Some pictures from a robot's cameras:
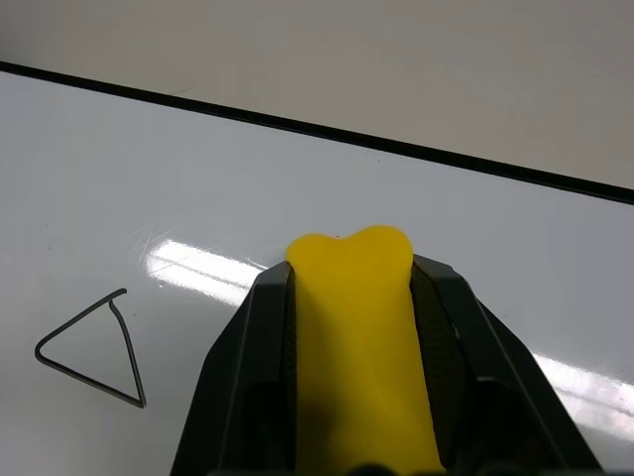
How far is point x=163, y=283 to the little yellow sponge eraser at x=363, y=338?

Approximately 7.4cm.

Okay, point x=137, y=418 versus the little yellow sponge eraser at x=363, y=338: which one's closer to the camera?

The little yellow sponge eraser at x=363, y=338.

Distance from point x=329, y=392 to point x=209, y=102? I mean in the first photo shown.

Approximately 12.6cm.

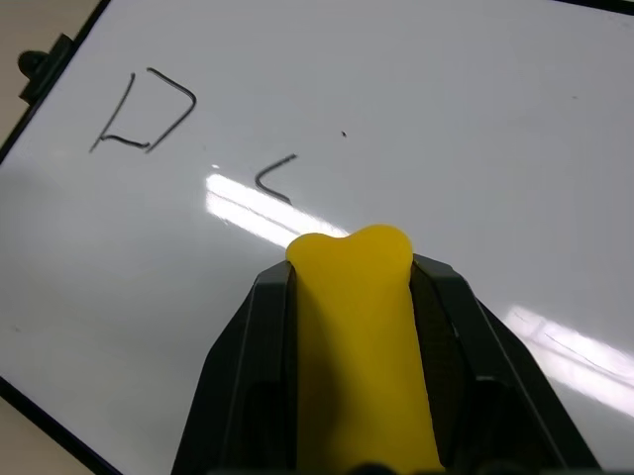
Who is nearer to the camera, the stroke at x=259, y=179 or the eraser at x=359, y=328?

The eraser.

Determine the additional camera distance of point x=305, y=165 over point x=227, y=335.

Approximately 6.3cm.

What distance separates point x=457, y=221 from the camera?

Approximately 11.9cm.

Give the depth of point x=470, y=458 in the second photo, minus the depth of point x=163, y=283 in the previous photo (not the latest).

-6.2cm.

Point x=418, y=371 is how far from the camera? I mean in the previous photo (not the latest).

Approximately 8.3cm.

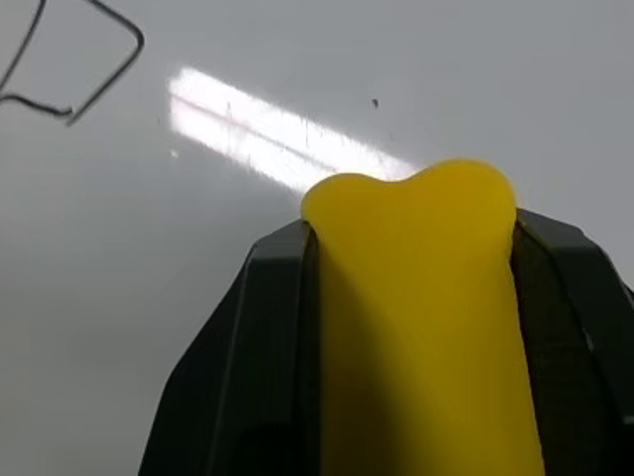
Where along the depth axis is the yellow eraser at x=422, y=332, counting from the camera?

Approximately 9.0cm.

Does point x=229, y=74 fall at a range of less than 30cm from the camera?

Yep.

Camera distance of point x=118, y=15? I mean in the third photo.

Approximately 16.0cm.

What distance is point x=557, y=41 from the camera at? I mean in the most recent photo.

Approximately 13.3cm.

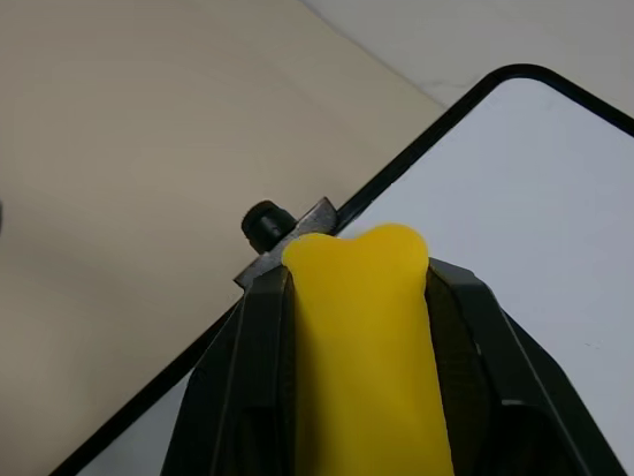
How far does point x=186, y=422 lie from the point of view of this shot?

Approximately 6.1cm.

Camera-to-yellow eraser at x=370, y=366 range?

Approximately 8.7cm.

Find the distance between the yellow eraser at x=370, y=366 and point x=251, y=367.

Approximately 2.9cm.

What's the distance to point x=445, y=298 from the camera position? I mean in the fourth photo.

Approximately 8.3cm.

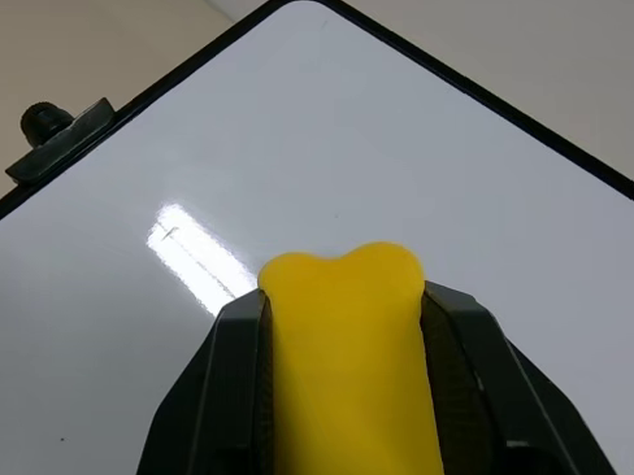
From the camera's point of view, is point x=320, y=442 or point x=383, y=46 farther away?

Point x=383, y=46.

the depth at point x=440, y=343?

Approximately 8.4cm.

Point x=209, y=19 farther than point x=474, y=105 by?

Approximately 39.9cm.

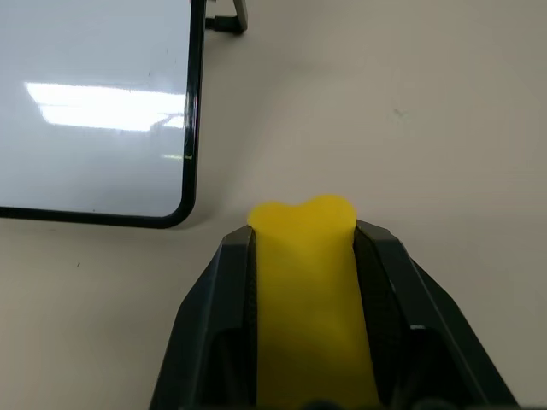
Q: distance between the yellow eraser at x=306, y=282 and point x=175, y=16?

Approximately 11.3cm.

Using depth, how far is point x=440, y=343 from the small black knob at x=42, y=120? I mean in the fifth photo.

Approximately 11.6cm.

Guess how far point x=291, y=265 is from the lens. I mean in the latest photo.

Approximately 8.9cm.

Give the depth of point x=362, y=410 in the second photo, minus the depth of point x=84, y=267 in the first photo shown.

-5.3cm.

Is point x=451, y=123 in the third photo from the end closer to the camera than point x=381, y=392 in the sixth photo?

Nope.

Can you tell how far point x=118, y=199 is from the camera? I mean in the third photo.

Approximately 15.2cm.

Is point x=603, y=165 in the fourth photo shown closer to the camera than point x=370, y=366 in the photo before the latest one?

Nope.

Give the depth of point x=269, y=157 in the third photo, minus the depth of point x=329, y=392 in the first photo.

6.2cm.

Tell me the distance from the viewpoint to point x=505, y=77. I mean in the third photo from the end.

Approximately 13.7cm.

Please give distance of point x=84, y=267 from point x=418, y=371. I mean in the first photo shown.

Approximately 11.5cm.

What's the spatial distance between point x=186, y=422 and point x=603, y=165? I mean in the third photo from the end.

Approximately 12.1cm.

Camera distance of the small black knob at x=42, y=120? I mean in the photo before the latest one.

Approximately 13.4cm.

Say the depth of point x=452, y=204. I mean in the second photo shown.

Approximately 12.1cm.

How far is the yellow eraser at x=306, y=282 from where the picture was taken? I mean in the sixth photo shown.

Approximately 8.6cm.

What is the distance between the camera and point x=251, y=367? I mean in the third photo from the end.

Approximately 6.6cm.

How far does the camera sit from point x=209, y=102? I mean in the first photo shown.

Approximately 16.0cm.

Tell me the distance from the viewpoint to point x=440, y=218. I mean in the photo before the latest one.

Approximately 12.9cm.

